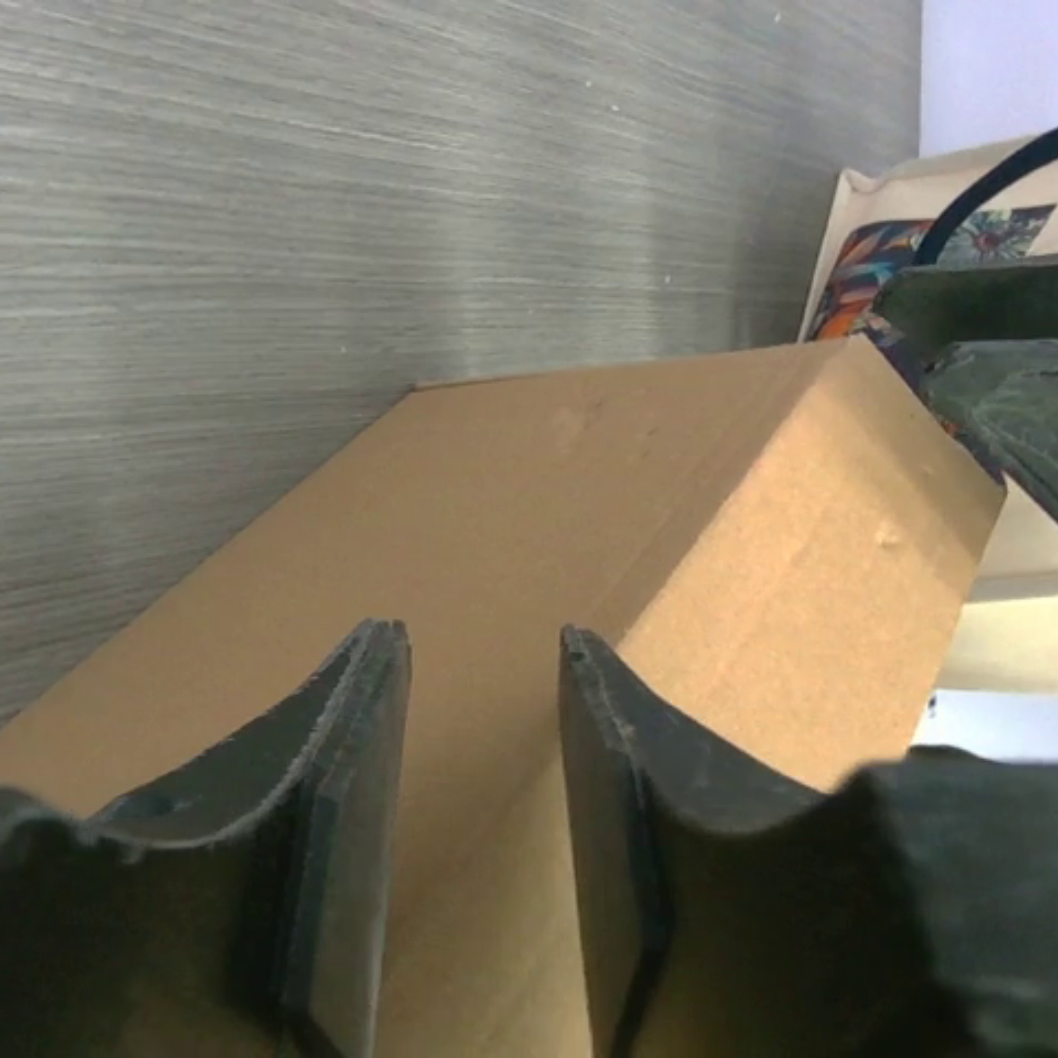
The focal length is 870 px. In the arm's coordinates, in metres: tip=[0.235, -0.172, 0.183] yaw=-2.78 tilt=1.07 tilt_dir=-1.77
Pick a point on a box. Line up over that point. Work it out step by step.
Box: at (763, 519)
Where the gripper would land: (99, 576)
Gap right in the image ≈ 0.065 m
Gap up in the image ≈ 0.020 m
Image right, in the arm's axes = (cos(yaw), sin(yaw)) = (cos(-2.78), sin(-2.78)) = (-0.935, -0.354)
Image up, in the arm's axes = (-sin(yaw), cos(yaw)) = (0.354, -0.935)
Move = gap right × image right + gap up × image up = 0.065 × (-0.935, -0.354) + 0.020 × (0.354, -0.935) = (-0.054, -0.042) m
New position = tip + move = (0.235, -0.172) + (-0.054, -0.042) = (0.181, -0.214) m
Distance to move = √((-0.054)² + (-0.042)²) = 0.068 m
Lined up before the move (within 0.02 m)? 0.068 ≥ 0.02, so no
